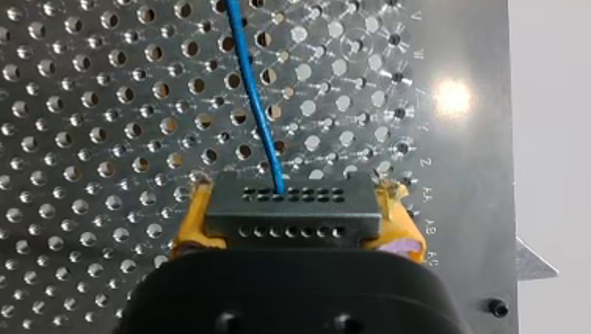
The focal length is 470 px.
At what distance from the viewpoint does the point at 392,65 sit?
0.259 meters

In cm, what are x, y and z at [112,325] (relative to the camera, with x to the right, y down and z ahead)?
(-11.4, 9.9, 29.1)

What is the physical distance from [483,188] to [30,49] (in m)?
0.267

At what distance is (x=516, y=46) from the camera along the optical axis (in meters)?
0.267

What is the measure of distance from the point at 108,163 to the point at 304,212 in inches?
7.59

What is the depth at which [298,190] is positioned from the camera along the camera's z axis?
4.83 inches

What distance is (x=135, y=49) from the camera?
0.842 ft

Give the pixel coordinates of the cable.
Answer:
(251, 79)

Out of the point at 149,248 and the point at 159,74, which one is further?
the point at 149,248

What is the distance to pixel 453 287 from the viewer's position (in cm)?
28.7

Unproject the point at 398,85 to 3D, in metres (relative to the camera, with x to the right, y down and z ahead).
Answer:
(0.057, -0.045, 0.262)

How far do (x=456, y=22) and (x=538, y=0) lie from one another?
0.048 metres

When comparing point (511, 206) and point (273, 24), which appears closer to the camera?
point (273, 24)

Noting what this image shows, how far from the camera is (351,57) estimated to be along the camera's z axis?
0.258 meters

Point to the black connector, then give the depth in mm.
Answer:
[287, 210], 114 mm

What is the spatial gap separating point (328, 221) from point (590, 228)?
0.260m

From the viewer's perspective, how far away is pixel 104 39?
0.839 ft

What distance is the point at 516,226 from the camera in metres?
0.301
